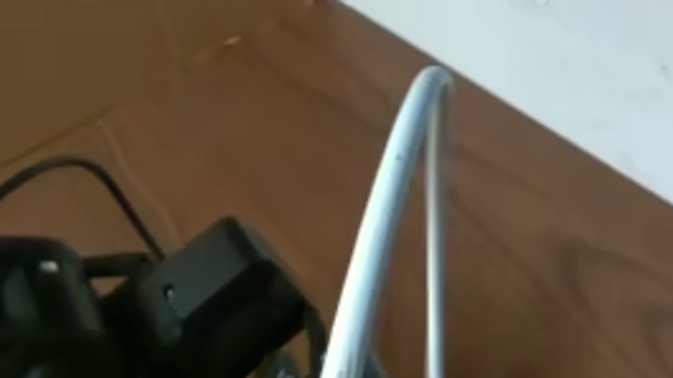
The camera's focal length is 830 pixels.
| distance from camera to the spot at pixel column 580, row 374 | 24.6 in |
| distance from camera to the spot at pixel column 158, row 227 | 32.9 in |
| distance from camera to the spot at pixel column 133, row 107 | 39.3 in |
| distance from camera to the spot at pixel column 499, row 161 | 31.4 in |
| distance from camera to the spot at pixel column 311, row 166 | 33.6 in |
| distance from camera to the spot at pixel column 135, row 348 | 15.0 in |
